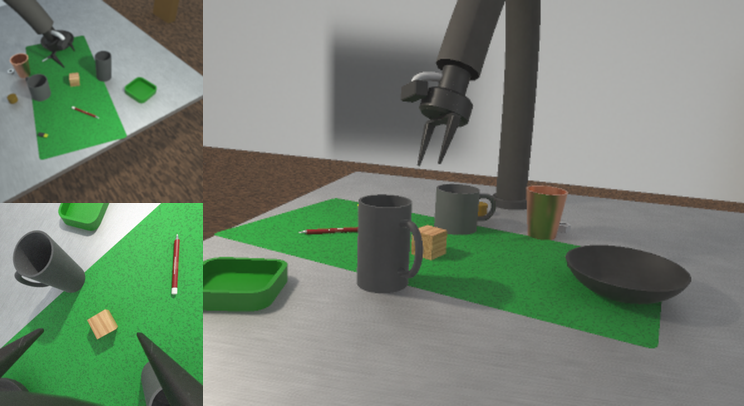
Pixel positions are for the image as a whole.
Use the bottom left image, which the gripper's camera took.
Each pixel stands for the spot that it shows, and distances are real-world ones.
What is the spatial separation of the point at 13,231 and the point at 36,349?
1.129 ft

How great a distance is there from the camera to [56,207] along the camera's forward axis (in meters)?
0.295

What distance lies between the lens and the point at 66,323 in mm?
260

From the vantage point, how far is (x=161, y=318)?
214mm

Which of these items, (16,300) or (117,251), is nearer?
(117,251)

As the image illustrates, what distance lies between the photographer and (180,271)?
0.213 m

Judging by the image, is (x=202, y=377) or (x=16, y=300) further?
(x=16, y=300)

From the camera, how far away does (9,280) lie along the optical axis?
311mm

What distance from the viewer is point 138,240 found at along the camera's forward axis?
237 millimetres

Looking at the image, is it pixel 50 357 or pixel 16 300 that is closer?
pixel 50 357

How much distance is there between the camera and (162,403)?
19.7 cm

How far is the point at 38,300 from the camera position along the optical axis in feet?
0.930

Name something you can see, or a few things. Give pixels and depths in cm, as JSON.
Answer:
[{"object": "tray", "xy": [83, 214], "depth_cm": 27.1}, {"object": "mug", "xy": [38, 257], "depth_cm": 20.0}, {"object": "pen", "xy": [175, 265], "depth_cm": 20.8}, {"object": "block", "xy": [102, 323], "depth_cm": 20.0}]

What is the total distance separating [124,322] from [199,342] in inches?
5.31

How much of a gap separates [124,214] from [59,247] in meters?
0.186

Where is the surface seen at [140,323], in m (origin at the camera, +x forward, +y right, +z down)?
(0.222, 0.079, 0.037)

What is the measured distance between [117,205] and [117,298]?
0.218 metres

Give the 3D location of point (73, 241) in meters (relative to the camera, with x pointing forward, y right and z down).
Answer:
(0.274, -0.070, -0.157)
